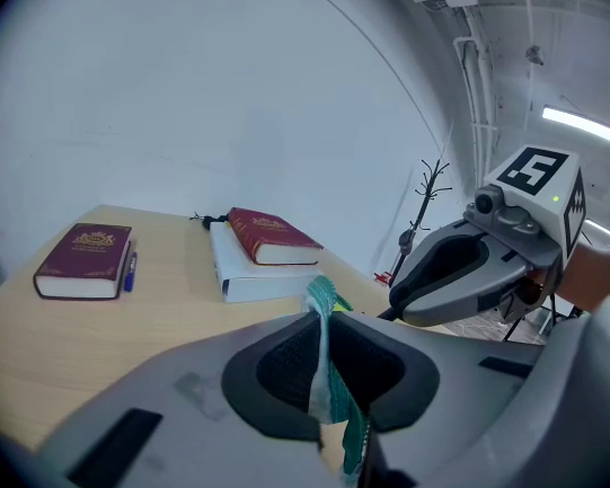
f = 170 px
Q: How far from the camera would you say pixel (203, 257) is? (Unit: inches)
A: Roughly 16.8in.
Q: nearer the camera? pixel (371, 274) or pixel (330, 224)
A: Pixel (330, 224), it seems.
Q: What is the distance between the camera and pixel (369, 228)? (Unit: inches)
A: It's roughly 54.7in from the lens.
Q: Would you say pixel (226, 167) is behind pixel (435, 96), depth-wise, from the camera's view? Reply YES or NO.
A: NO
Q: Any idea how far pixel (451, 205) is from pixel (369, 228)? (Unit: inches)
A: The distance is about 107.3in.
Q: depth from camera for pixel (451, 205)
(Unit: inches)
A: Roughly 103.7in from the viewpoint.
